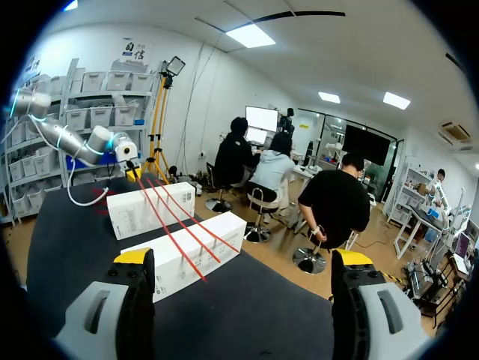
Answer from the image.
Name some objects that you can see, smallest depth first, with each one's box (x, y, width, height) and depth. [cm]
1. white cardboard box: [121, 212, 125, 90], 22.6 cm
2. white cardboard box: [106, 182, 89, 58], 33.2 cm
3. white storage bin: [131, 74, 23, 18], 128.2 cm
4. black television screen: [342, 125, 48, 41], 136.8 cm
5. black stool: [244, 182, 34, 61], 138.6 cm
6. black stool: [293, 230, 33, 44], 138.6 cm
7. black stool: [205, 163, 28, 50], 215.6 cm
8. computer monitor: [246, 127, 21, 18], 257.9 cm

